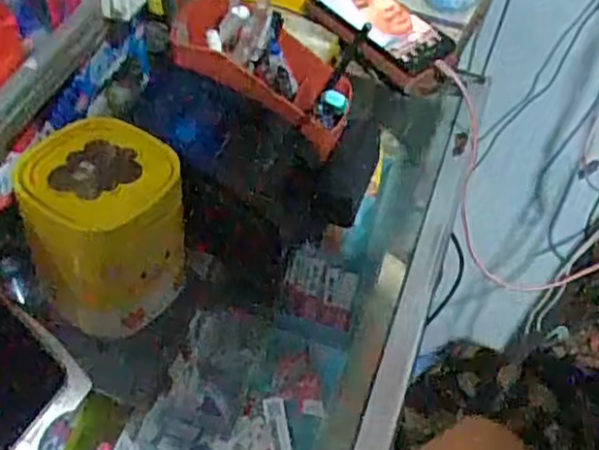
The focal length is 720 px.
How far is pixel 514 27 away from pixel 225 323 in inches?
19.43

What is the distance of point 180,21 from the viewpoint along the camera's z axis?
685mm

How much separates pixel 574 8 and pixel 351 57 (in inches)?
11.43

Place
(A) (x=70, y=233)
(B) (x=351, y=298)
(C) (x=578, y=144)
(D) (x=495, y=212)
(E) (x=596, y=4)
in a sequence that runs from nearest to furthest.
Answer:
(A) (x=70, y=233), (B) (x=351, y=298), (E) (x=596, y=4), (C) (x=578, y=144), (D) (x=495, y=212)

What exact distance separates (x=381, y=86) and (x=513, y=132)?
0.895ft

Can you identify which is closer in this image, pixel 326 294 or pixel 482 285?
pixel 326 294

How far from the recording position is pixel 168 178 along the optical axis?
52.8 cm

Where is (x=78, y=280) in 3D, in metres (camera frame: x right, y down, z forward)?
(-0.163, 0.041, 0.532)

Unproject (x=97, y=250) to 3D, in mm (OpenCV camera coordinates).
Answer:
(-145, 18, 514)

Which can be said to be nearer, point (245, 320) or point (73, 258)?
point (73, 258)

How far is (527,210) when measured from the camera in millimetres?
1092

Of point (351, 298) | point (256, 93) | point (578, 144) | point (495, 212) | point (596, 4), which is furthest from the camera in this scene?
point (495, 212)

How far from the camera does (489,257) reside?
114.3cm

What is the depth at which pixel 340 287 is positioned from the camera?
0.773 meters

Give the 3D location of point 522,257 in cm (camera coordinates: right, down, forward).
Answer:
(35.0, 5.1, 114.3)

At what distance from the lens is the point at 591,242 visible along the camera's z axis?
89.6 centimetres

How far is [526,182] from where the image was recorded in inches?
41.61

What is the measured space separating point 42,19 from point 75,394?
0.988 ft

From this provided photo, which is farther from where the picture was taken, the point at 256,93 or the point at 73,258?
the point at 256,93

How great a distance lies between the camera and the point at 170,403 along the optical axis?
26.44 inches

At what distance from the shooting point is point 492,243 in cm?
112.9

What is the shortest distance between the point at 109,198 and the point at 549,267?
0.834 metres

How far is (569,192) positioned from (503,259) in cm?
15.4
